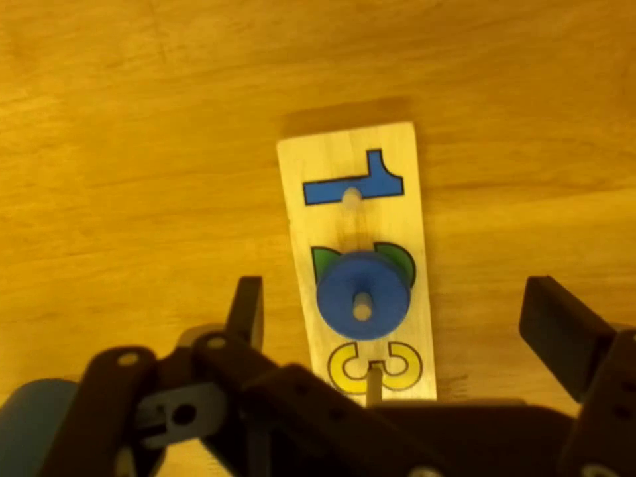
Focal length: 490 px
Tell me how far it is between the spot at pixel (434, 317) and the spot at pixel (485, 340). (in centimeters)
2.5
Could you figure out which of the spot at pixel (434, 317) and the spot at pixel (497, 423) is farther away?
spot at pixel (434, 317)
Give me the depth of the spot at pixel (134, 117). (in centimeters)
20.5
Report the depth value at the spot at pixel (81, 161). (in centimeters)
21.4
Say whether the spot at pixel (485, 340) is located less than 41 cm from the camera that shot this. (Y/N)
Y
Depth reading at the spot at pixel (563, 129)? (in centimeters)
18.8
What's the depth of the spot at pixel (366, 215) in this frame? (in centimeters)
19.8
